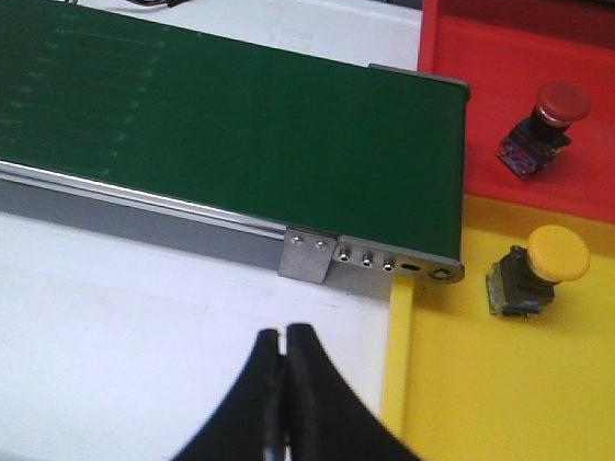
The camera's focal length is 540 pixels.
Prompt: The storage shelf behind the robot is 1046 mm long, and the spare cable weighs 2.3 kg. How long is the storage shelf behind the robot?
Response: 1046 mm

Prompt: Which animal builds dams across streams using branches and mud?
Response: The beaver

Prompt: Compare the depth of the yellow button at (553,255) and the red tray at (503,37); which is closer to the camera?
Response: The yellow button is closest.

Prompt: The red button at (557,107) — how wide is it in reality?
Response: Looks like 3.7 cm.

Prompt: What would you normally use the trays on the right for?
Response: They are normally used for holding items and keeping them together.

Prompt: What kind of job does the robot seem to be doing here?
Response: Apparently sorting parts by colour

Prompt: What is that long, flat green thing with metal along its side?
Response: It looks like a small conveyor belt.

